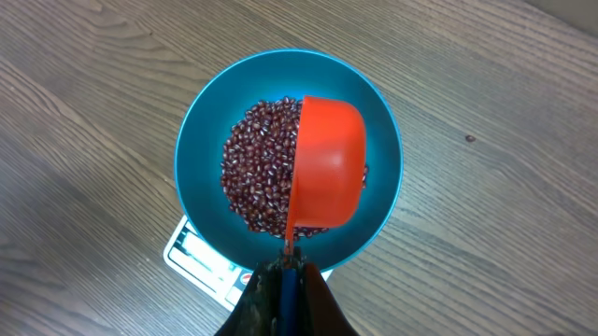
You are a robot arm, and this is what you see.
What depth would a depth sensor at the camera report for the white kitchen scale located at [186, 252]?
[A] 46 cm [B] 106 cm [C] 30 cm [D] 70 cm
[C] 30 cm
